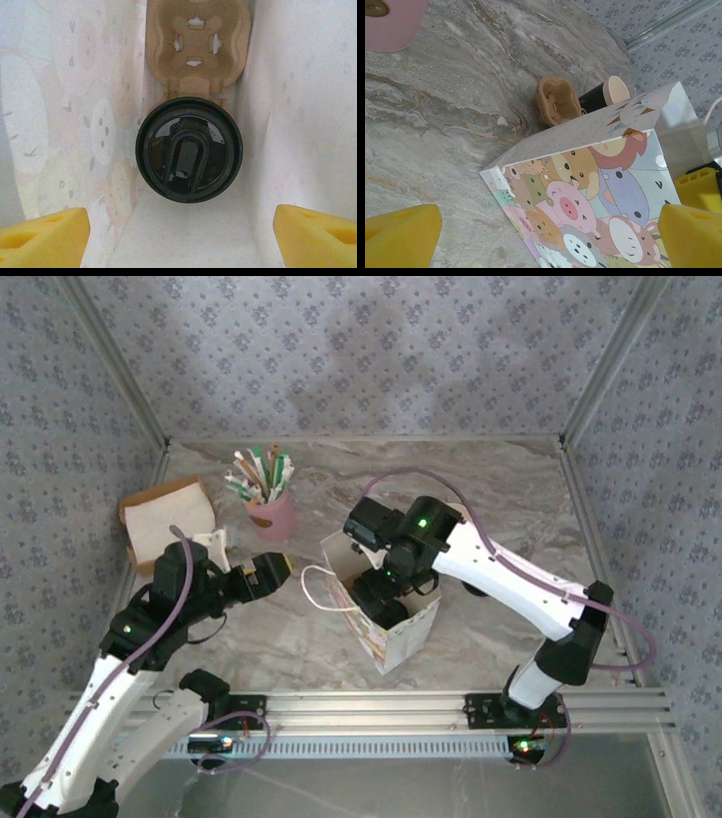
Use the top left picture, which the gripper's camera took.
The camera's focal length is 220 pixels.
vertical end effector jog to the tan pulp carrier at pixel 195,45 in wrist frame - 57 mm up
the tan pulp carrier at pixel 195,45 horizontal side vs hand - Right
forward end effector travel left to the takeout coffee at pixel 189,148 - 76 mm
the takeout coffee at pixel 189,148 offset left or right of the fingertips - 7 mm to the right
fingertip approach offset of the tan pulp carrier at pixel 195,45 - 221 mm
